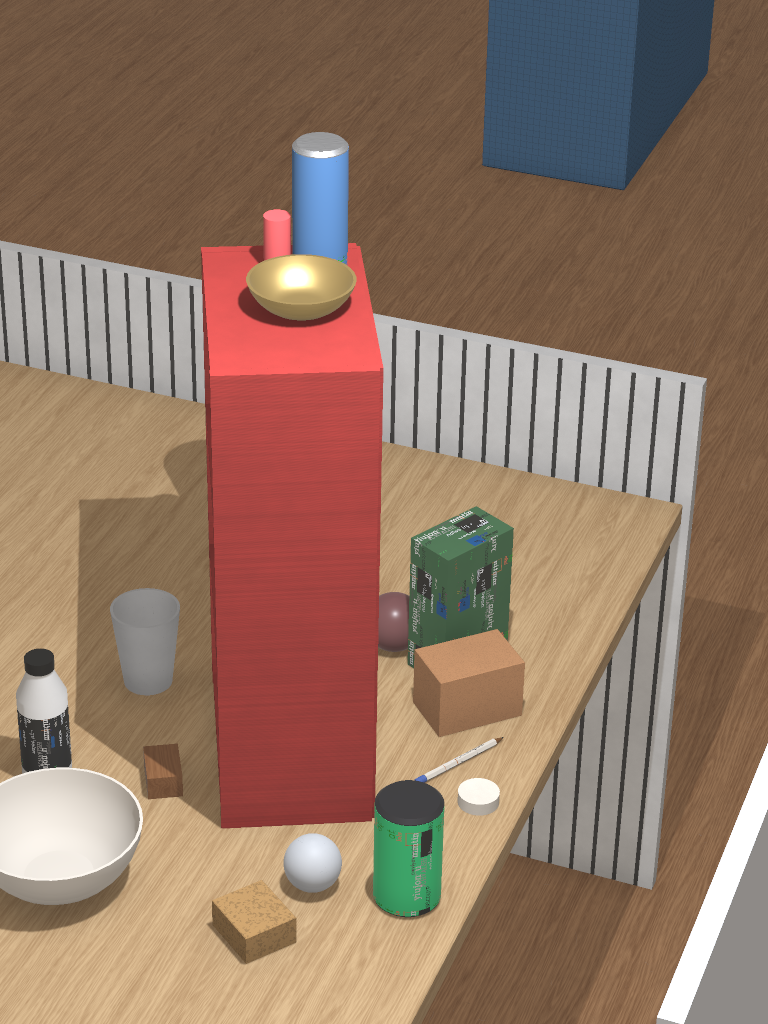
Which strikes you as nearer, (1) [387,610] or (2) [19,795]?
(2) [19,795]

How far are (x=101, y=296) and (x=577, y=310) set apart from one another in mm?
1755

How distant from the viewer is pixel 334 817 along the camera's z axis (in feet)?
8.002

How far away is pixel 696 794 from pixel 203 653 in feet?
3.426

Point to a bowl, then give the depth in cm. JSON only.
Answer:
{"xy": [301, 285], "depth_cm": 228.7}

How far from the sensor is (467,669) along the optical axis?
2.546 metres

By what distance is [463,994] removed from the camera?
3.116 m

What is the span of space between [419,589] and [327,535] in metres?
0.366

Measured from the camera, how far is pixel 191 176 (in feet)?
17.055

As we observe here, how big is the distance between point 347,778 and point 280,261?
0.522 m

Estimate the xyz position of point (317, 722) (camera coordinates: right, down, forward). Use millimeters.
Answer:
(-65, 206, 2372)

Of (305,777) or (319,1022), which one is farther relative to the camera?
(305,777)

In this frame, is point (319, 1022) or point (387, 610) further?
point (387, 610)

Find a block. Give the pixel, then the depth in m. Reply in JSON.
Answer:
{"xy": [163, 771], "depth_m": 2.466}

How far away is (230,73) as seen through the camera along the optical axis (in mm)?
5683

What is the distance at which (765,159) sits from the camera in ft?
17.464

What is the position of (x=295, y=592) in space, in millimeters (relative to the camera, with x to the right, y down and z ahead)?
(-84, 76, 2286)

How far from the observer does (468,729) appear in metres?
2.577

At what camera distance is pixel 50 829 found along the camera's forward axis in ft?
7.892
